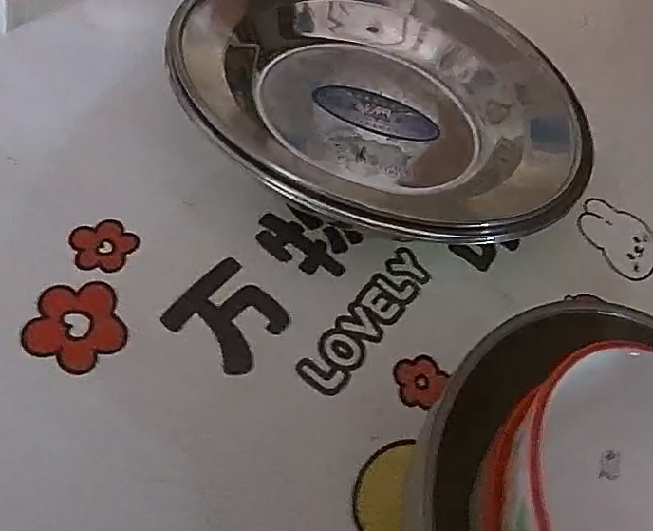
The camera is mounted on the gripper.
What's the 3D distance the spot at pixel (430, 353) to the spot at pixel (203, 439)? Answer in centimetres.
8.0 cm
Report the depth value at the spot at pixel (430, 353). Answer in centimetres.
22.9 cm
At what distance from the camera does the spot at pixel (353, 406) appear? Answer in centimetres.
21.1 cm
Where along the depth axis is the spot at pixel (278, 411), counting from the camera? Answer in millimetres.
203 mm
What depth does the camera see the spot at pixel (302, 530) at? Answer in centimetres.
18.4 cm
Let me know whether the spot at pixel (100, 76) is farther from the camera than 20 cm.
yes
